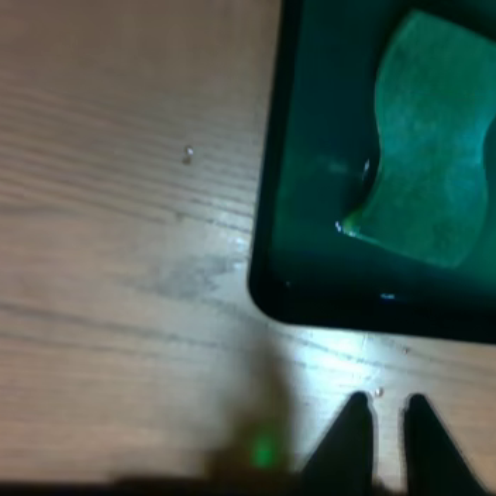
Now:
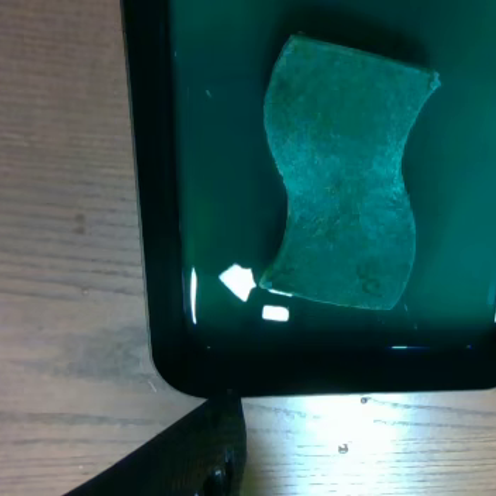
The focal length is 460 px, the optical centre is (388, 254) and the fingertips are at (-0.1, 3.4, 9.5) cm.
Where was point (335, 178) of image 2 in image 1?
[430, 143]
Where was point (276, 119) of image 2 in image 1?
[388, 83]
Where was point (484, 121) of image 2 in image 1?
out of view
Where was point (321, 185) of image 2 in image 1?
[415, 148]
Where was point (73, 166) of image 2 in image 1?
[191, 102]
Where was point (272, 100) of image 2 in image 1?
[388, 67]
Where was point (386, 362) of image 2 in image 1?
[438, 316]
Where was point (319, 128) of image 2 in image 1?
[424, 97]
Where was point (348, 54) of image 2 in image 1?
[463, 33]
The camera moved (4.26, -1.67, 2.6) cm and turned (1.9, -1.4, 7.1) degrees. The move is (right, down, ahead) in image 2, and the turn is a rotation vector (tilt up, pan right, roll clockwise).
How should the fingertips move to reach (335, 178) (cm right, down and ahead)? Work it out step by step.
Match in image 1: (430, 143)
Lens distortion: small
With the camera's turn undone = (430, 143) rotated by (-1.9, 1.4, -7.1) degrees = (428, 154)
Parallax in x = 428 - 335 = 93 px
Pixels from centre = 428 - 388 = 40 px
Depth = (focal length × move right - pixels from centre × move ahead) / parallax = (460 × 4.26 - 40 × 2.6) / 93 = (1959.6 - 104) / 93 = 1855.6 / 93 = 20.0 cm
Right of the camera = (x - centre x) × depth / focal length = (335 - 388) × 20.0 / 460 = -2.3 cm
Down from the camera = (y - centre y) × depth / focal length = (178 - 254) × 20.0 / 460 = -3.3 cm
From the fingertips = (right, down, depth) - fingertips = (-2.3, -3.3, 20.0) - (-0.1, 3.4, 9.5) = (-2.2, -6.7, 10.5) cm
Would closing now pinch that exact spot? no
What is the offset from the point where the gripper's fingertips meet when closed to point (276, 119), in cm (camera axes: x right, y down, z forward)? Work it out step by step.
Match in image 1: (388, 83)
Lens distortion: small
With the camera's turn undone = (388, 83) rotated by (-1.9, 1.4, -7.1) degrees = (379, 101)
Parallax in x = 379 - 276 = 103 px
Pixels from centre = 379 - 388 = -9 px
Depth = (focal length × move right - pixels from centre × move ahead) / parallax = (460 × 4.26 - (-9) × 2.6) / 103 = (1959.6 - (-23.4)) / 103 = 1983 / 103 = 19.3 cm
Right of the camera = (x - centre x) × depth / focal length = (276 - 388) × 19.3 / 460 = -4.7 cm
Down from the camera = (y - centre y) × depth / focal length = (119 - 254) × 19.3 / 460 = -5.7 cm
From the fingertips = (right, down, depth) - fingertips = (-4.7, -5.7, 19.3) - (-0.1, 3.4, 9.5) = (-4.6, -9.1, 9.8) cm
Would closing now pinch that exact spot? no
